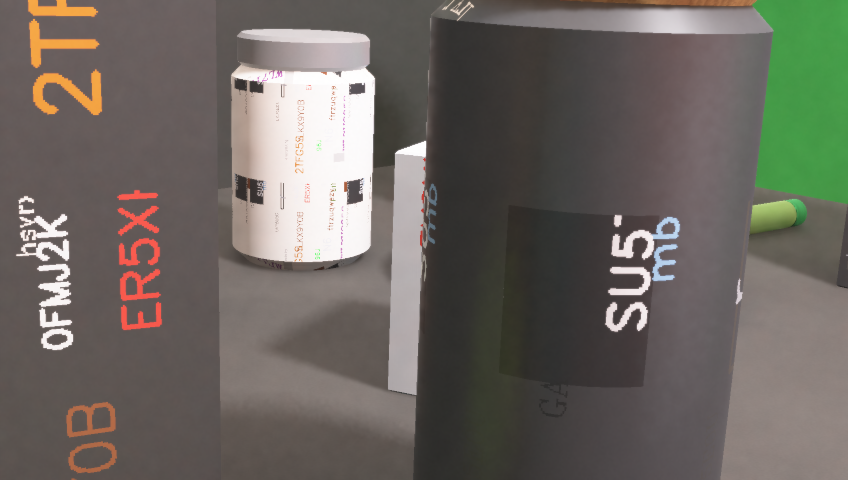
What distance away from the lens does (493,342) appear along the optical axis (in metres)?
0.219

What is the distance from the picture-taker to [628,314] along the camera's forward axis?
21.0 cm

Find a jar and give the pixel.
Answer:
(302,148)

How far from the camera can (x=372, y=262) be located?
0.520 m

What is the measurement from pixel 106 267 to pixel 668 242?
116 millimetres

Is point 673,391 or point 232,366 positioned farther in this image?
point 232,366

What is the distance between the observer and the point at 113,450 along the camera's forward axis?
0.236 meters

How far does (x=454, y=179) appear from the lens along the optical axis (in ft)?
0.722

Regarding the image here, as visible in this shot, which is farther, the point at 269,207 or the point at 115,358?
the point at 269,207

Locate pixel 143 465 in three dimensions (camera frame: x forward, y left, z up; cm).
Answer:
(24.0, 6.3, -5.1)

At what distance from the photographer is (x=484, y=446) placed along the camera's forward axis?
22.5 cm

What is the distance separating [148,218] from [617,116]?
100mm

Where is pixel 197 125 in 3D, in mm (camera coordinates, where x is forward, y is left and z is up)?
(226, 48, 24)

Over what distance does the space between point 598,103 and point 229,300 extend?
284 millimetres

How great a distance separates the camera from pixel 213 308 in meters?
0.238

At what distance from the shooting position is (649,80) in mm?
199

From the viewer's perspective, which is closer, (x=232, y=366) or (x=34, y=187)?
(x=34, y=187)

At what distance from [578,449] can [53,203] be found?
0.389 feet
